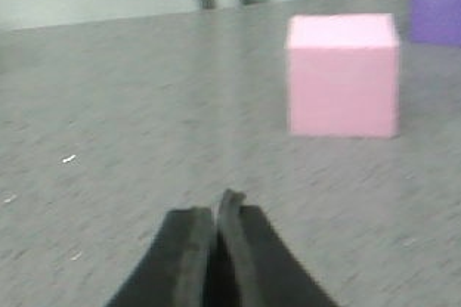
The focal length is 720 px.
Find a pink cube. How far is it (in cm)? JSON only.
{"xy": [340, 56], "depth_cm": 41.9}
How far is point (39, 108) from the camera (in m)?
0.51
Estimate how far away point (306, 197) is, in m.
0.38
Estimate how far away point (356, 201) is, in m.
0.37
